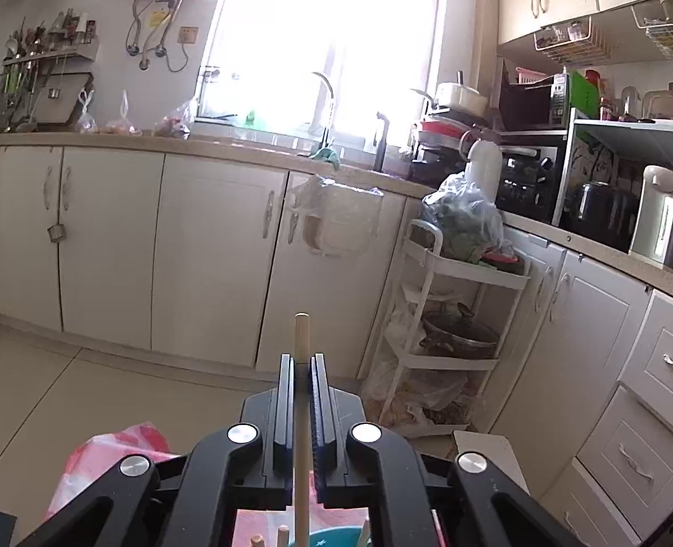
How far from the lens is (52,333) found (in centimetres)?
95.5

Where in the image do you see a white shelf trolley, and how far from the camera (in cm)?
(450, 328), 99.7 cm

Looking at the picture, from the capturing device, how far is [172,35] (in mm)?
1158

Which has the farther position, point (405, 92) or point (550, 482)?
point (405, 92)

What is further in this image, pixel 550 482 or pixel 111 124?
pixel 111 124

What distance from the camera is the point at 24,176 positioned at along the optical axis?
2.492ft

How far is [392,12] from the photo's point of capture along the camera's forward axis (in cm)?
138.1

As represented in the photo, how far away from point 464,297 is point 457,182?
1.514 ft

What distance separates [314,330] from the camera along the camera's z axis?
44.36 inches

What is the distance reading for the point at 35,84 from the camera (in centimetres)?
93.7

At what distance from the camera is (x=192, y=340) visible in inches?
42.15

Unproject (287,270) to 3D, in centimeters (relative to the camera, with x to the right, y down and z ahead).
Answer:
(-15.0, -0.9, 104.4)

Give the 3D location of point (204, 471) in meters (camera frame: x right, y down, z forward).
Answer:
(-0.027, 0.043, 0.062)

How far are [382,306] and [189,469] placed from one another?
3.579ft

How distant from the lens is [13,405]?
2.083ft

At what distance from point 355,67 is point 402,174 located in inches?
22.25

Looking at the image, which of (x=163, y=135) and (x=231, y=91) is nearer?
(x=163, y=135)

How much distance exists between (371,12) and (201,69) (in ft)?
2.909

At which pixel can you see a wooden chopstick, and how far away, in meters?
(301,474), 0.105 meters
